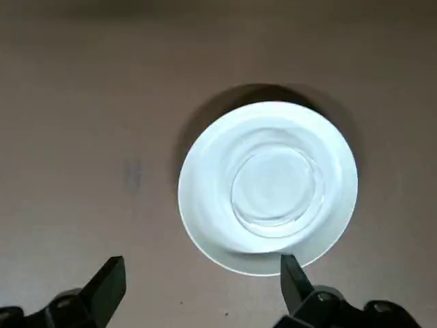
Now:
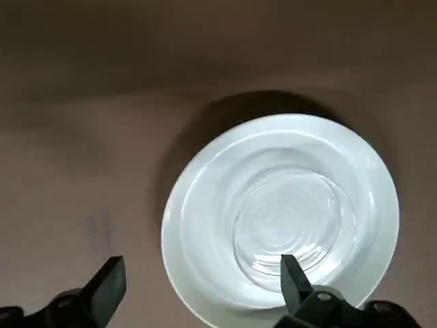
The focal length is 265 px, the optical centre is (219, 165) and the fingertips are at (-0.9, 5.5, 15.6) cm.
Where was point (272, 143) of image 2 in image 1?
[266, 124]
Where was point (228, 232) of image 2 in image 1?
[228, 189]
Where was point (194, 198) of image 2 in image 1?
[205, 159]
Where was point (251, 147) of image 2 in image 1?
[250, 125]
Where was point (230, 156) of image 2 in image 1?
[234, 131]
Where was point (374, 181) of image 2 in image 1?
[342, 160]
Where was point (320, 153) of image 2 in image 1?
[302, 135]
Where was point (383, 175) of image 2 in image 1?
[348, 155]
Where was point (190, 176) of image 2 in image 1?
[203, 143]
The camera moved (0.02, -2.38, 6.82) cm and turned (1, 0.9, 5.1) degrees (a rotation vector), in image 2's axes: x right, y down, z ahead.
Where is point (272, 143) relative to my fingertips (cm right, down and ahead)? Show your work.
In image 1: (266, 124)
Lens distortion: small
Corrected for the turn = (266, 124) rotated by (-1, -0.9, -5.1) degrees = (258, 125)
Shift in y = 125 - 143 = -18 px
Pixels from centre = 125 - 165 = -40 px
Depth = (focal length * move down - pixels from centre * move ahead) / shift = (265 * (-2.38) - (-40) * 6.82) / (-18) = (-630.7 - (-272.8)) / (-18) = -357.9 / (-18) = 19.9 cm
Right of the camera = (x - centre x) * depth / focal length = (272 - 219) * 19.9 / 265 = 4.0 cm
Down from the camera = (y - centre y) * depth / focal length = (143 - 165) * 19.9 / 265 = -1.7 cm
Offset = (right, down, depth) - fingertips = (4.0, -1.7, 19.9) - (-0.9, 5.5, 15.6) = (4.9, -7.2, 4.3) cm
Between the fingers? no
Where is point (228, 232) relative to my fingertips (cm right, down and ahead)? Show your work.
In image 1: (228, 189)
Lens distortion: small
Corrected for the turn = (228, 189) rotated by (-1, -0.9, -5.1) degrees = (226, 193)
Shift in y = 193 - 232 = -39 px
Pixels from centre = 193 - 165 = 28 px
Depth = (focal length * move down - pixels from centre * move ahead) / shift = (265 * (-2.38) - 28 * 6.82) / (-39) = (-630.7 - 190.96) / (-39) = -821.66 / (-39) = 21.1 cm
Right of the camera = (x - centre x) * depth / focal length = (228 - 219) * 21.1 / 265 = 0.7 cm
Down from the camera = (y - centre y) * depth / focal length = (232 - 165) * 21.1 / 265 = 5.3 cm
Offset = (right, down, depth) - fingertips = (0.7, 5.3, 21.1) - (-0.9, 5.5, 15.6) = (1.6, -0.2, 5.5) cm
Between the fingers? no
